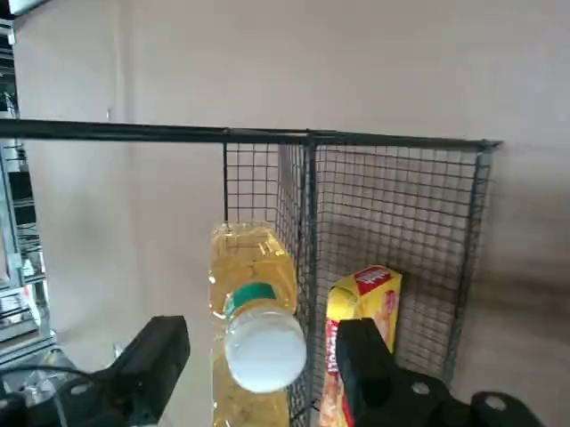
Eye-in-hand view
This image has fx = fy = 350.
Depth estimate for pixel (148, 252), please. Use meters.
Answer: Roughly 0.767 meters
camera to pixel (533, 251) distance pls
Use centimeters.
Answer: Roughly 30.7 centimeters
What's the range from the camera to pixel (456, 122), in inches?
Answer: Roughly 13.0 inches
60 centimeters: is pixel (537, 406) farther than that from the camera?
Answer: No
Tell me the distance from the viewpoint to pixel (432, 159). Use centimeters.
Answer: Roughly 35.0 centimeters
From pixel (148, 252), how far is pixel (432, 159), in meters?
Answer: Roughly 0.635 meters
